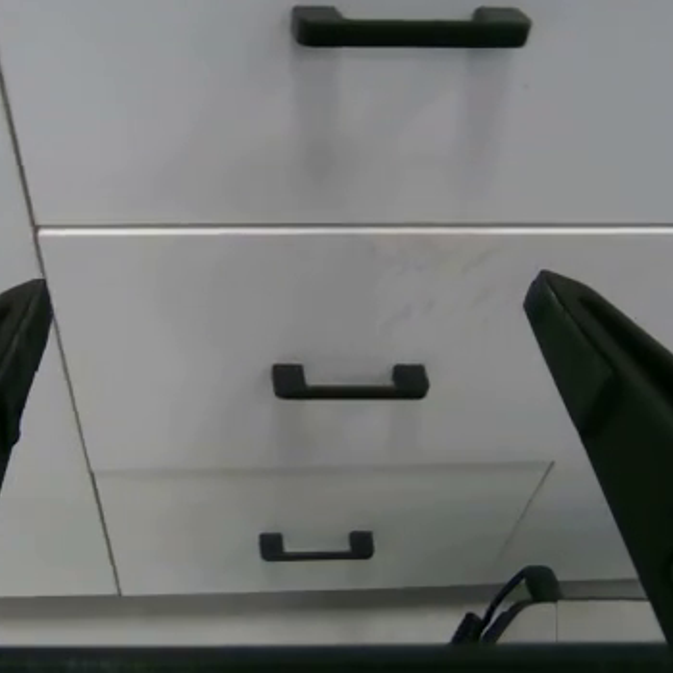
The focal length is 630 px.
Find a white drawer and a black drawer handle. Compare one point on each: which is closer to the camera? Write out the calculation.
White drawer: pixel (187, 520), depth ~ 51.9 cm
Black drawer handle: pixel (324, 29), depth ~ 25.9 cm
Depths: 25.9 < 51.9
Closer to the camera: black drawer handle
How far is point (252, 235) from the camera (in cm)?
34.1
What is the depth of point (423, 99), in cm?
29.9
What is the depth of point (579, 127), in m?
0.313
